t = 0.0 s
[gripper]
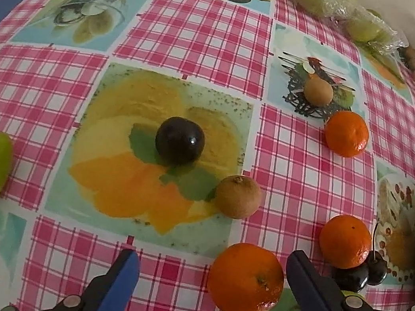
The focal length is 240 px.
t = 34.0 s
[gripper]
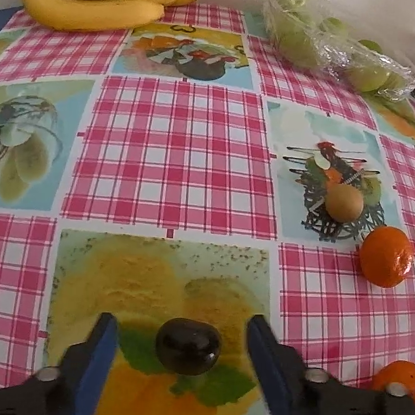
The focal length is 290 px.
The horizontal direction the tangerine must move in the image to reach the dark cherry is left.
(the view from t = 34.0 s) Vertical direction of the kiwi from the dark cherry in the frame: up
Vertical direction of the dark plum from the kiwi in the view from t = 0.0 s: up
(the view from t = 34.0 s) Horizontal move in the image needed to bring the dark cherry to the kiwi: right.
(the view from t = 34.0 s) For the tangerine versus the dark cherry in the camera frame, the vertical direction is up.
